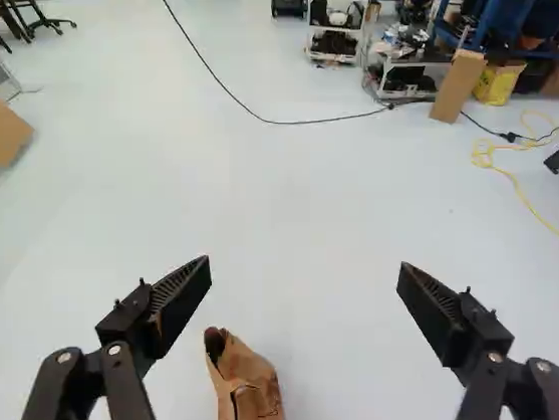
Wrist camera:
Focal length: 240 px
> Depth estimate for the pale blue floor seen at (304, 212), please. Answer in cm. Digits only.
124.4
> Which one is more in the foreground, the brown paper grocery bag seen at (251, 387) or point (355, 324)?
brown paper grocery bag seen at (251, 387)
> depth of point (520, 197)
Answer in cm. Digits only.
123.0
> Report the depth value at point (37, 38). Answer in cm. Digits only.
350.1
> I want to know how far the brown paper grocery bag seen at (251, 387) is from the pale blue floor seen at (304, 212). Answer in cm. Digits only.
80.7
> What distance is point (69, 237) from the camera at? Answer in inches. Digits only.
48.1
